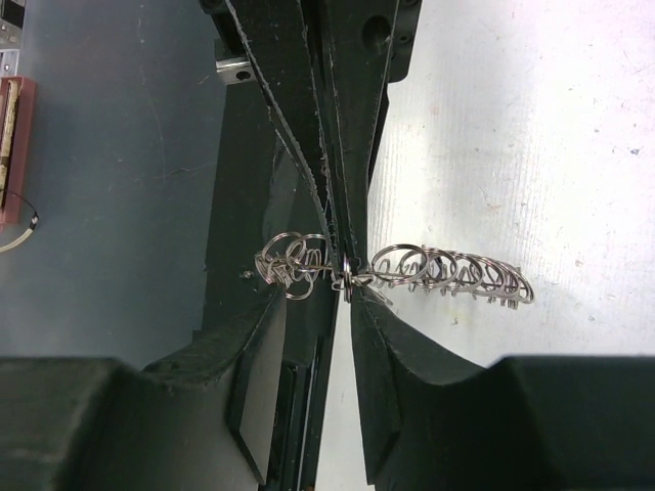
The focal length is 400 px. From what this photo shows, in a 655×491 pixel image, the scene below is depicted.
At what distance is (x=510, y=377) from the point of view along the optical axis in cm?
3.3

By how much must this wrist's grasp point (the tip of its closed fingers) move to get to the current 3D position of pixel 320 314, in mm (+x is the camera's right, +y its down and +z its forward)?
(-1, 50, 243)

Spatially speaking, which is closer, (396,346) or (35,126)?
(396,346)

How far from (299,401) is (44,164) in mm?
474

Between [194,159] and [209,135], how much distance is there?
0.103 feet

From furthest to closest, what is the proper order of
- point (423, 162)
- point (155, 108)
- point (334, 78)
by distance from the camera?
1. point (155, 108)
2. point (423, 162)
3. point (334, 78)

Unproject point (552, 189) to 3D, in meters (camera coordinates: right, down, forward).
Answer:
(0.183, -0.044, 0.323)

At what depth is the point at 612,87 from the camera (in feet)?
1.019

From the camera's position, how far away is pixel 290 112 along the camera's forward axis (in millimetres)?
119

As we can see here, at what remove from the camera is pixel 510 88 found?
33.8 centimetres

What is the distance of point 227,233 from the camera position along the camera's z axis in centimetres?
43.3

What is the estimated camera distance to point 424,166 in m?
0.361

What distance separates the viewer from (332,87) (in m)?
0.115

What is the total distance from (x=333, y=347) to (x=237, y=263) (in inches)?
5.25

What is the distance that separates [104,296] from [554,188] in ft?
1.646

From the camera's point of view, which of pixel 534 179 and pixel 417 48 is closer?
pixel 534 179

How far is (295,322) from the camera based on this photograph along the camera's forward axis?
0.400 meters

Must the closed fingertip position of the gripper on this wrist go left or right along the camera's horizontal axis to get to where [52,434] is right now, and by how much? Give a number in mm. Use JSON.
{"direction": "left", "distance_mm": 17}

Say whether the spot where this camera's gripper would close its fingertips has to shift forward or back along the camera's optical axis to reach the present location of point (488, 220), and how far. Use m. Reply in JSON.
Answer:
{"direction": "forward", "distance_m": 0.190}

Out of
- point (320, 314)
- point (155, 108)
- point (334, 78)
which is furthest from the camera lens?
point (155, 108)

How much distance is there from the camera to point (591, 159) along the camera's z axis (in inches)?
12.35

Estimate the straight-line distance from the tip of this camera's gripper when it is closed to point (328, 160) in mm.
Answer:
51

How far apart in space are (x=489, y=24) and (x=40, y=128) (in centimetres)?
58.1

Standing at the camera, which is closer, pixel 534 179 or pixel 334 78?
pixel 334 78

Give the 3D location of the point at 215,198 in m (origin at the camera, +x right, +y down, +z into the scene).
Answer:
(-0.121, -0.050, 0.442)

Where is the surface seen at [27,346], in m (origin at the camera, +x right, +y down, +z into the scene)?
(-0.407, 0.140, 0.544)

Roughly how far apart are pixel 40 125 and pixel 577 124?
64.9cm
